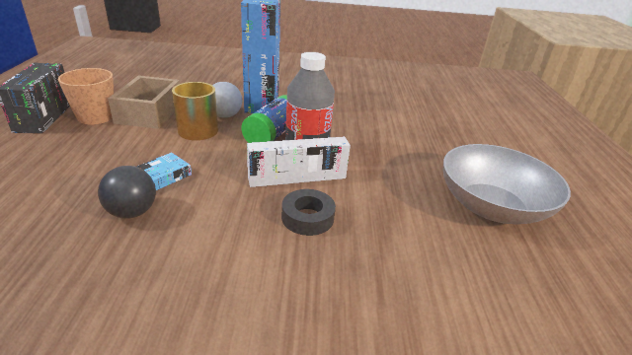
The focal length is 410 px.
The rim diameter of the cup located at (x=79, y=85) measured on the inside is 2.6 inches.
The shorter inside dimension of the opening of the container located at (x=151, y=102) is 2.1 inches.
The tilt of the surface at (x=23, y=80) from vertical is 90 degrees.
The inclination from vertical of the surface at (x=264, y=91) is 0 degrees.
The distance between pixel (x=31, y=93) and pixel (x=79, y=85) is 2.3 inches.
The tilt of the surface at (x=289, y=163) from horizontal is 90 degrees.
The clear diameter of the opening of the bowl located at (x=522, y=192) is 5.4 inches.
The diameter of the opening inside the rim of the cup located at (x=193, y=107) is 2.1 inches.
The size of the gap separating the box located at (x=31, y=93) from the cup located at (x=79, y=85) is 0.6 inches.
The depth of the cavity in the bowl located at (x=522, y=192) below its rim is 1.6 inches.
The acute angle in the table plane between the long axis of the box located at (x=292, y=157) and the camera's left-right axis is 15 degrees.
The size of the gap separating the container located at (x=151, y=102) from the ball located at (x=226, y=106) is 2.1 inches.
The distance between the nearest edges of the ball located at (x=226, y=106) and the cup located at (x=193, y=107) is 0.2 inches.
